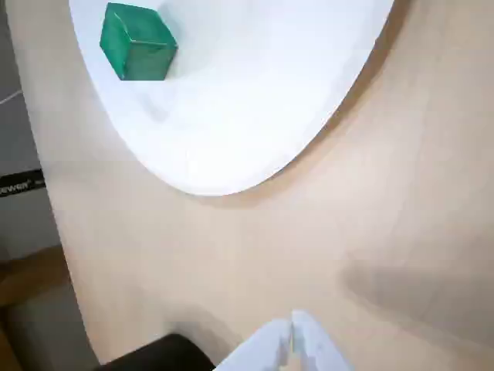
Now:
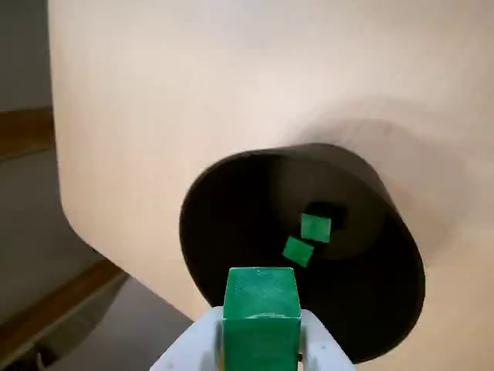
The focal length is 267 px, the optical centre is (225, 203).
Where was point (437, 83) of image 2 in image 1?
[228, 289]
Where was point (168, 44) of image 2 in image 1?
[97, 237]
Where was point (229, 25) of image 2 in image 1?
[117, 231]
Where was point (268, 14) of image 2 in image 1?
[130, 228]
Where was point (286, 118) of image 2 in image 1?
[162, 297]
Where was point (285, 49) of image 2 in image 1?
[144, 250]
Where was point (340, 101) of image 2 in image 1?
[183, 291]
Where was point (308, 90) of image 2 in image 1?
[165, 279]
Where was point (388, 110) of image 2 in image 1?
[211, 303]
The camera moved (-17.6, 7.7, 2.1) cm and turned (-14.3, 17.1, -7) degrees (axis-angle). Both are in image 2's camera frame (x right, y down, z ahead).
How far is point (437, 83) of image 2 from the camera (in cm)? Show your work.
In image 1: (228, 289)
Lens distortion: small
Corrected for the turn = (228, 289) rotated by (14.3, -17.1, 7) degrees = (141, 216)
Disparity in x = 141 − 437 = -296 px
Pixels from centre = 141 − 225 = -84 px
Depth = (focal length × move right − pixels from centre × move ahead) ÷ disparity = (267 × (-17.6) − (-84) × 2.1) ÷ (-296) = (-4699.2 − (-176.4)) ÷ (-296) = -4522.8 ÷ (-296) = 15.3 cm
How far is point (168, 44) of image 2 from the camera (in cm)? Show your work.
In image 1: (97, 237)
Lens distortion: small
Corrected for the turn = (97, 237) rotated by (14.3, -17.1, 7) degrees = (-23, 144)
Disparity in x = -23 − 168 = -191 px
Pixels from centre = -23 − 225 = -248 px
Depth = (focal length × move right − pixels from centre × move ahead) ÷ disparity = (267 × (-17.6) − (-248) × 2.1) ÷ (-191) = (-4699.2 − (-520.8)) ÷ (-191) = -4178.4 ÷ (-191) = 21.9 cm
